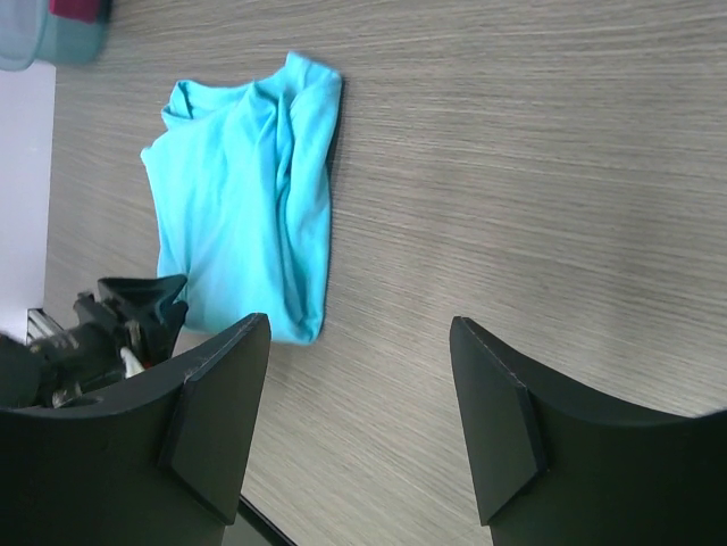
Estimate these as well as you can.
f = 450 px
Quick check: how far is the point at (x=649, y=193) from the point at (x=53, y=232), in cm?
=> They're about 78.4 cm apart.
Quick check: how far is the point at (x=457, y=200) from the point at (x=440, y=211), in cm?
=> They're about 1.3 cm apart.
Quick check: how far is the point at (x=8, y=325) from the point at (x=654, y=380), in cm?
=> They're about 93.9 cm apart.
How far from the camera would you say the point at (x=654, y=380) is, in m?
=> Roughly 0.213 m.
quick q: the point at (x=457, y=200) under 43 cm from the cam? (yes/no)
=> Yes.
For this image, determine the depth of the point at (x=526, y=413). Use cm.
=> Roughly 8.0 cm from the viewpoint.
